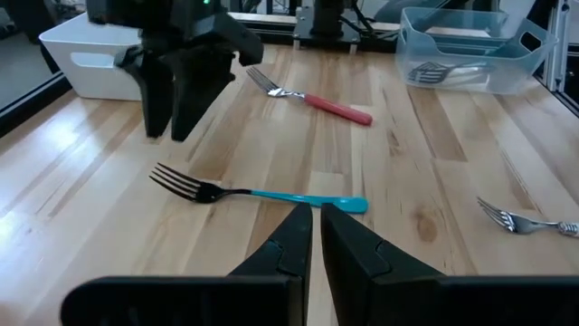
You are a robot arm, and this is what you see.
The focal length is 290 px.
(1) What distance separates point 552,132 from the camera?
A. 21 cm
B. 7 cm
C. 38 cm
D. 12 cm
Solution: C.
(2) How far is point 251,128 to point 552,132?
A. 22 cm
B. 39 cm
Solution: B.
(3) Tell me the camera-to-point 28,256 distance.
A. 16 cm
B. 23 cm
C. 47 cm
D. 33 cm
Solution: B.
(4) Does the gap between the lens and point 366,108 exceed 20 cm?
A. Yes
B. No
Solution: A.
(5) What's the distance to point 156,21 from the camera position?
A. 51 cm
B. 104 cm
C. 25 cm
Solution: C.
